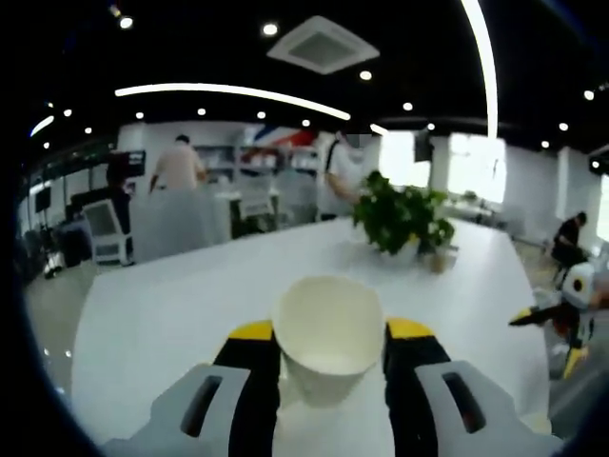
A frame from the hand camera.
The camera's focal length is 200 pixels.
[request] What's the extra depth of the surface at (450, 163) beyond the surface at (166, 194)?
[reply] Approx. 387.7 cm.
[request] i need the depth for the surface at (322, 295)
[reply] Approx. 11.6 cm.
[request] What's the camera's distance to the surface at (395, 293)?
[reply] Approx. 52.7 cm.
[request] What's the distance between the surface at (449, 171) and the surface at (395, 293)?
[reply] Approx. 549.8 cm.
[request] what is distance of the surface at (205, 164) to the camera
[reply] Approx. 398.2 cm.
